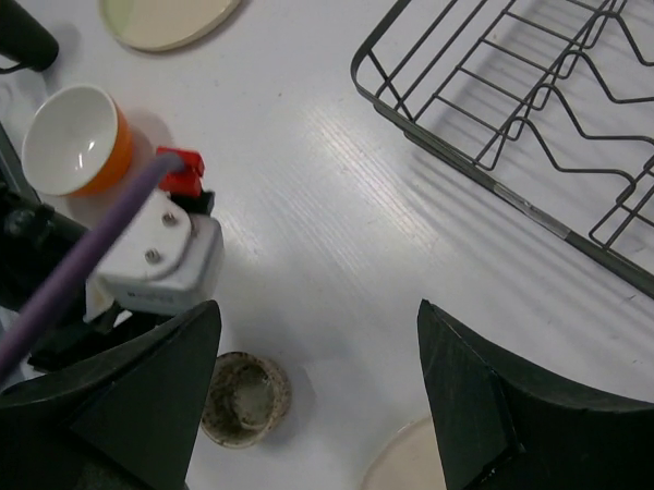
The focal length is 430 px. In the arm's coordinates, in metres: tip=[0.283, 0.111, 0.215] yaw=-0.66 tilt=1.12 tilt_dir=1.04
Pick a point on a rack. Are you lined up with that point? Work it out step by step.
Rack: at (549, 109)
Going straight down, the gripper lands at: (398, 337)
Gap right in the image: about 0.128 m
Gap up in the image: about 0.177 m
Image right, in the arm's axes = (cos(yaw), sin(yaw)) = (cos(-0.66), sin(-0.66)) = (0.790, -0.613)
Image up, in the arm's axes = (-sin(yaw), cos(yaw)) = (0.613, 0.790)
Move = gap right * image right + gap up * image up = 0.128 * (0.790, -0.613) + 0.177 * (0.613, 0.790) = (0.210, 0.061) m
New position = tip + move = (0.283, 0.111) + (0.210, 0.061) = (0.493, 0.172) m
Distance to move = sqrt(0.210^2 + 0.061^2) = 0.219 m
Lined up (within 0.02 m)? 0.219 >= 0.02, so no
